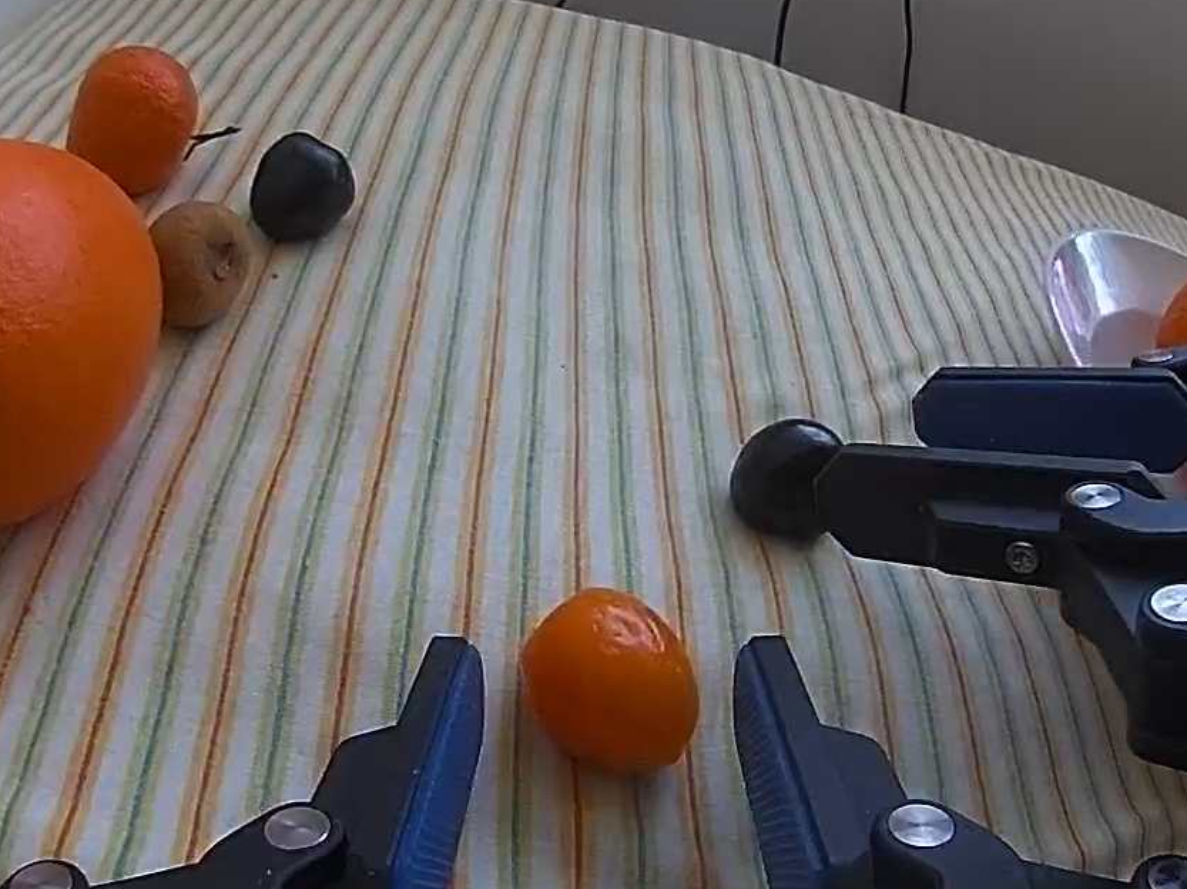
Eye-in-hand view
- What is the 3D position of the small tangerine relative to the camera, given as x, y, z in cm with axes x right, y down, z forward?
= [0.0, 3.5, 12.2]
